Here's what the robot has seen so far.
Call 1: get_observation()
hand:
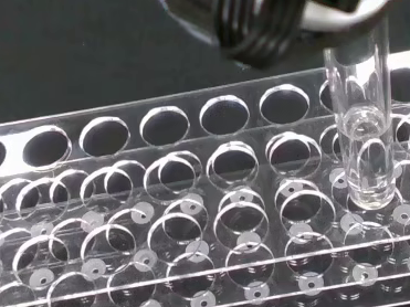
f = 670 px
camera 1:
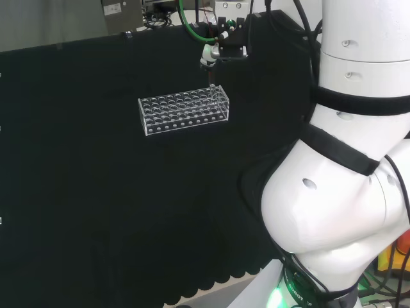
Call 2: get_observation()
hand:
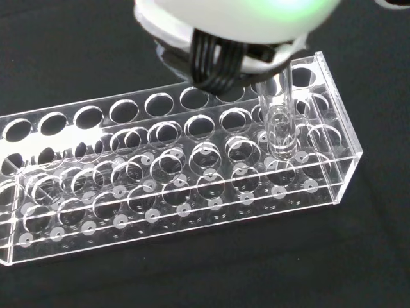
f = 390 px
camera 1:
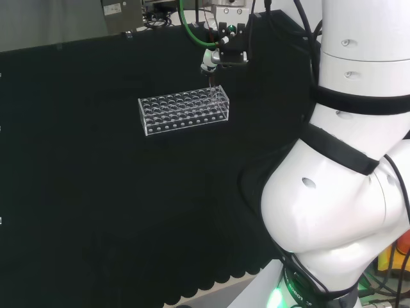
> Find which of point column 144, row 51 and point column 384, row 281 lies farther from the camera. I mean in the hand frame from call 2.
Point column 144, row 51 is farther.
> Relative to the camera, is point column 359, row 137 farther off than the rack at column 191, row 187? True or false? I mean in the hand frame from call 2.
True.
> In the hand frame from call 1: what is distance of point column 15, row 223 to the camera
Approximately 11.4 inches.
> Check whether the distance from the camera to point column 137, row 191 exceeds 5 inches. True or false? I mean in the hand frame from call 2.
True.
